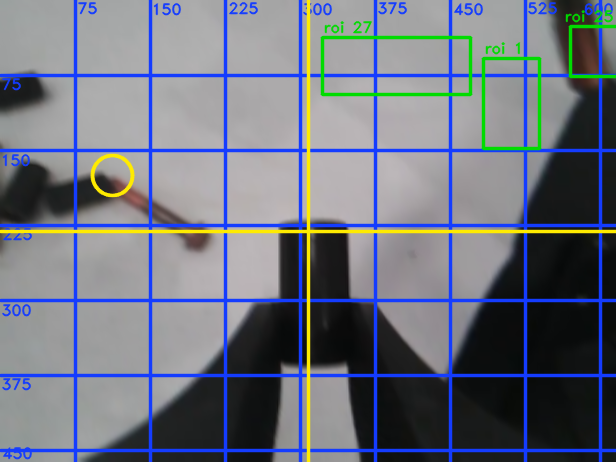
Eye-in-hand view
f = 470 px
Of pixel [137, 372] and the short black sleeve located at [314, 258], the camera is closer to the short black sleeve located at [314, 258].
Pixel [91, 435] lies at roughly 23.5 cm from the camera.
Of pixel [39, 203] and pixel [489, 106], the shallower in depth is pixel [39, 203].
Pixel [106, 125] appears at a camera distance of 30.7 cm.
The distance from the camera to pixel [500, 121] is 42.7 cm.
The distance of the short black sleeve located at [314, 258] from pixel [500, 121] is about 36.8 cm.
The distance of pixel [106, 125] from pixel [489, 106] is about 31.9 cm.
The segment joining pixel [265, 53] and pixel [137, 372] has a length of 24.6 cm.
